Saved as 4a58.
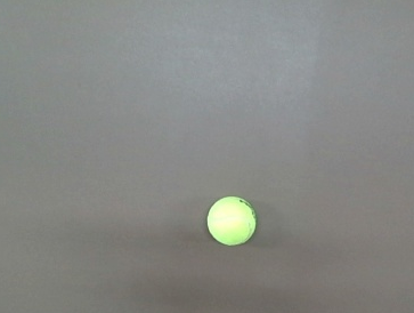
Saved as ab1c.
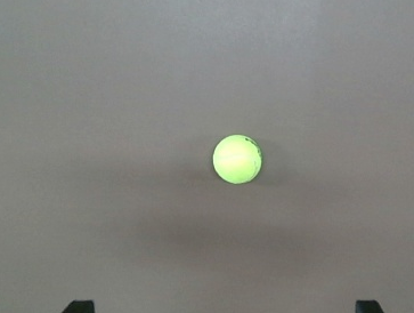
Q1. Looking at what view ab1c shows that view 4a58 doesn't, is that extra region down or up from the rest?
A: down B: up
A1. A

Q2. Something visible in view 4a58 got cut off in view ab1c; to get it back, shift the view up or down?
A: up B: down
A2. A

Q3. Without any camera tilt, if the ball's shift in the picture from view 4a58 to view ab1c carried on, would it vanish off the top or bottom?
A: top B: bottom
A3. A

